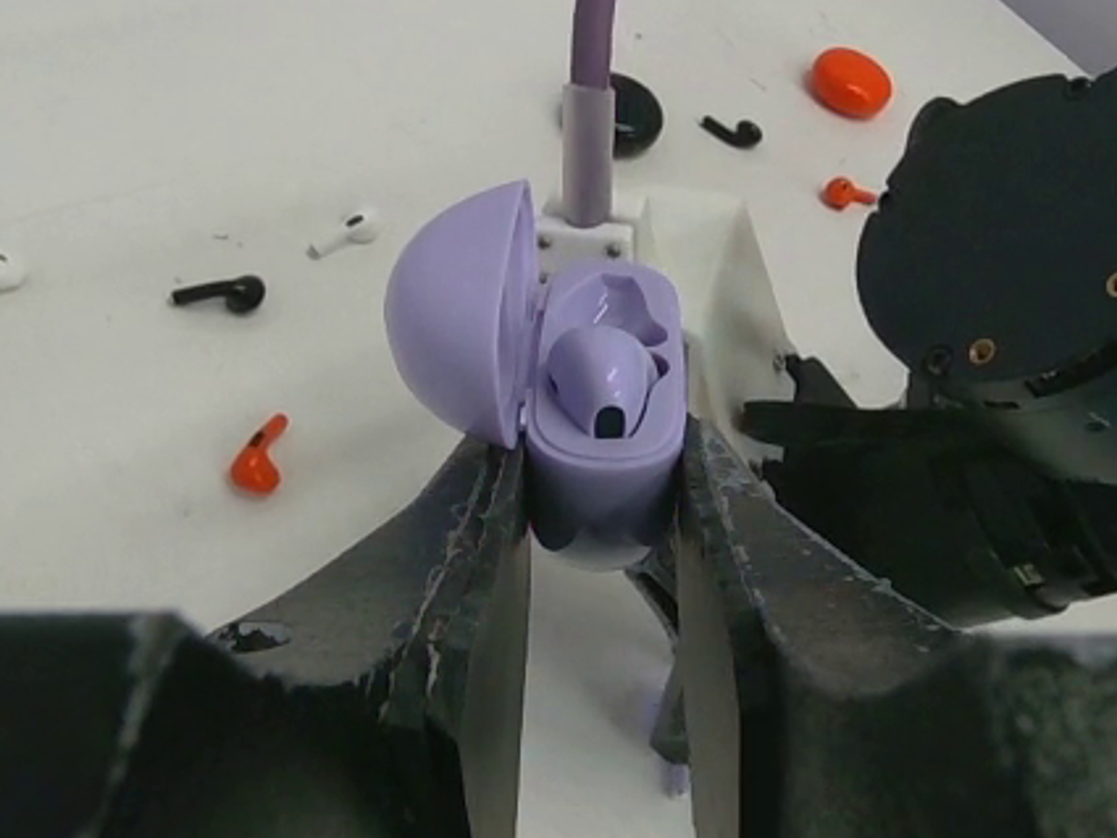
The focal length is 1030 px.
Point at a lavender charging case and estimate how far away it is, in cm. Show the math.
Location: (474, 319)
Edges: (437, 215), (672, 491)
Size in pixels = √((672 - 437)² + (491 - 215)²) = 362 px
Physical size ≈ 4.7 cm
Depth = focal length · physical size / size in pixels = 1030 · 4.7 / 362 = 13.4 cm
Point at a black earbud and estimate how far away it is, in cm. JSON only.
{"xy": [245, 292], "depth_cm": 38.3}
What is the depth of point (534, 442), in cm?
12.6
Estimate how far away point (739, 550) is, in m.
0.09
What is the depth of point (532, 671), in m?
0.33
